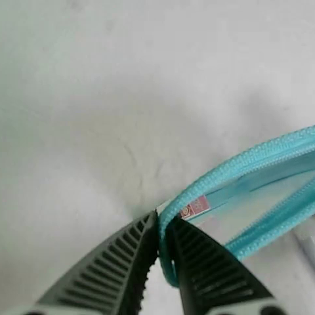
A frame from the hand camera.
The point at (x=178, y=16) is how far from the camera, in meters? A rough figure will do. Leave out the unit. 0.37
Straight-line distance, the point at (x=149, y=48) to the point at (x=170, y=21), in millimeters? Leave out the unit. 47
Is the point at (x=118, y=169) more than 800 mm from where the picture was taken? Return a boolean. false
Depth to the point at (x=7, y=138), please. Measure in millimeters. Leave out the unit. 329
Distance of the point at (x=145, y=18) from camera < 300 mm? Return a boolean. false
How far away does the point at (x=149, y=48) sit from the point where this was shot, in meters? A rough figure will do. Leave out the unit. 0.36
